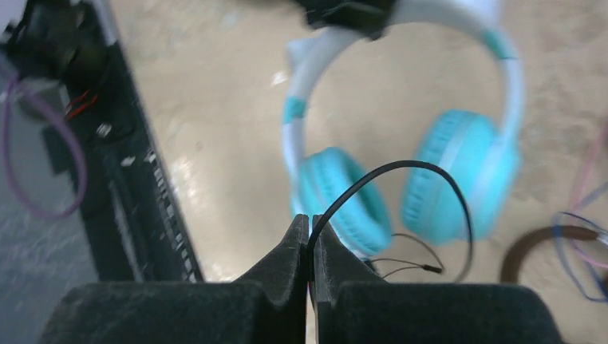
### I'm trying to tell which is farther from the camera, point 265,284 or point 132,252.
point 132,252

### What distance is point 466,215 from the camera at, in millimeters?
201

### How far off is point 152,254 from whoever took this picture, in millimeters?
432

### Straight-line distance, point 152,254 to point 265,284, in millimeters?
407

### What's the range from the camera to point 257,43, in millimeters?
476

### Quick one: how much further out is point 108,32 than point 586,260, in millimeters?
86

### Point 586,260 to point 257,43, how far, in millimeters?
496

